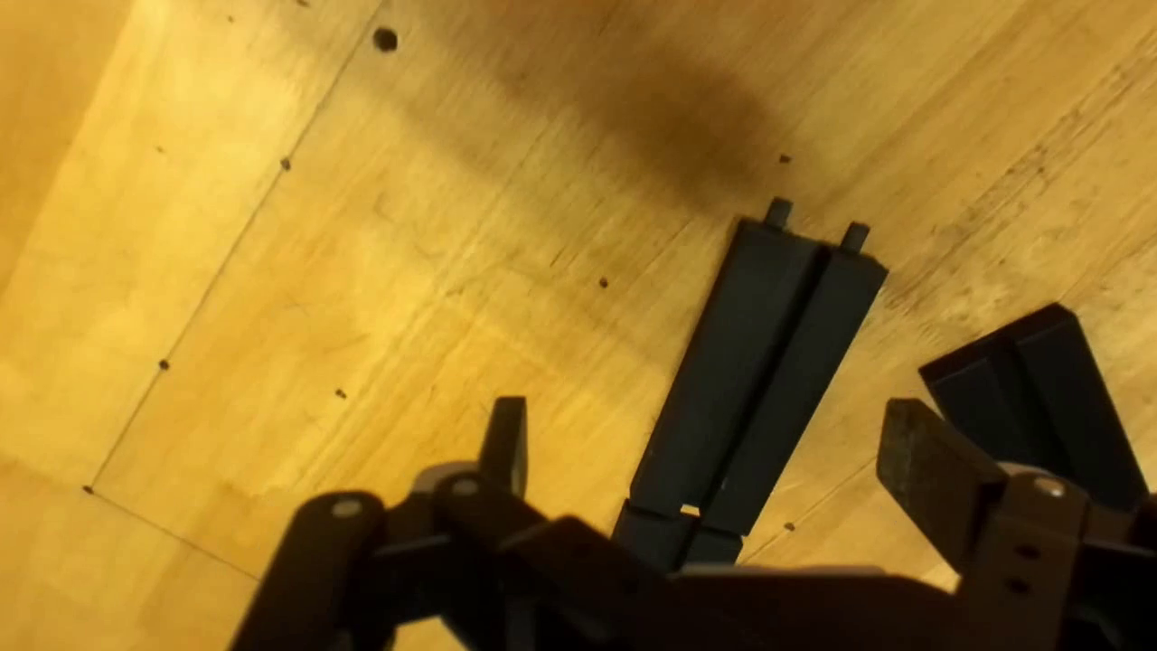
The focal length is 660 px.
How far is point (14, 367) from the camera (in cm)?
33.7
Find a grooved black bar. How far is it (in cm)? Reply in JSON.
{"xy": [850, 283], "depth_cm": 28.5}
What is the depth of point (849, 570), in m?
0.096
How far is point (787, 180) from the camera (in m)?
0.277
